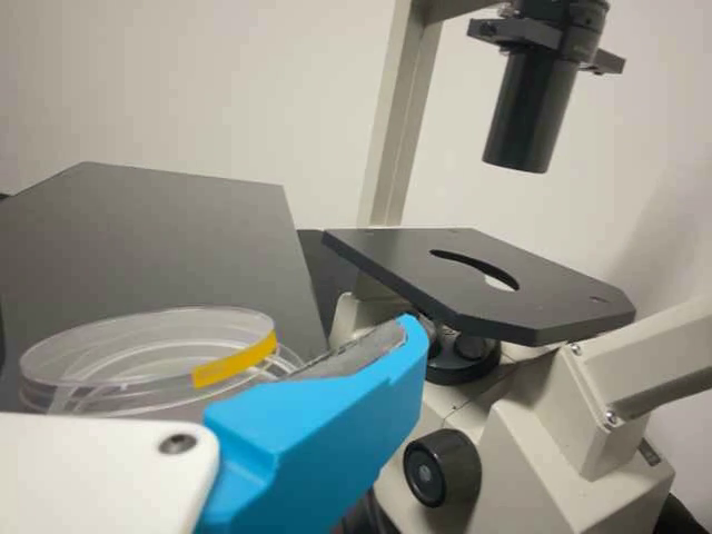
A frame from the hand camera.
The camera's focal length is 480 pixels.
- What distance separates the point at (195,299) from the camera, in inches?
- 11.6 inches
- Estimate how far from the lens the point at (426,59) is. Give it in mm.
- 425 millimetres
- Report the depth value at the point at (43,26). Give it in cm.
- 87.8 centimetres
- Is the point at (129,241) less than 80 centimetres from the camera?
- yes
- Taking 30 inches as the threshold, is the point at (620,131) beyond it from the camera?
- no
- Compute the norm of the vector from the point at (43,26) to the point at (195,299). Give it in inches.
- 34.3 inches
